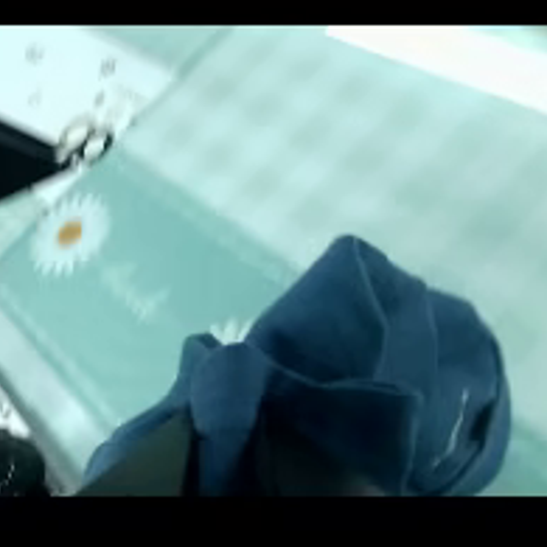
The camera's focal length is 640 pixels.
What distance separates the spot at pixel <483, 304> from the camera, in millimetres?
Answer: 564
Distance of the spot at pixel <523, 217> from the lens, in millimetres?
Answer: 592
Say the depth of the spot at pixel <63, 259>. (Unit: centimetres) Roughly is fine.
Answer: 78
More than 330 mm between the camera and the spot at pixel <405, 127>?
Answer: yep
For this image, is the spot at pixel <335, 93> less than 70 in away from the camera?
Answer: yep
